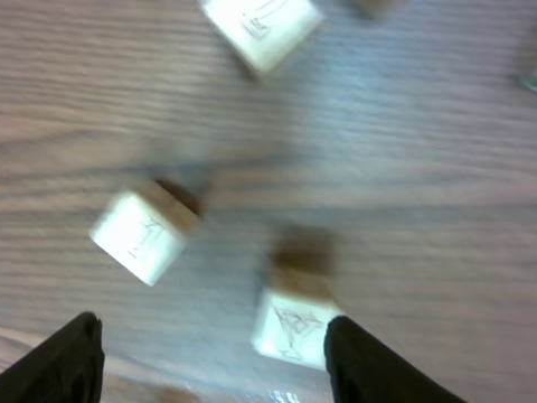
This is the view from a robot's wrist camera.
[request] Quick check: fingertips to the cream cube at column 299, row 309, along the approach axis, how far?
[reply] 1.7 inches.
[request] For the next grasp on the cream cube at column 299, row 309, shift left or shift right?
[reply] Right.
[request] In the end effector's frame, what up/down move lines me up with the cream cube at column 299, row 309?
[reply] Down: 1.1 inches.
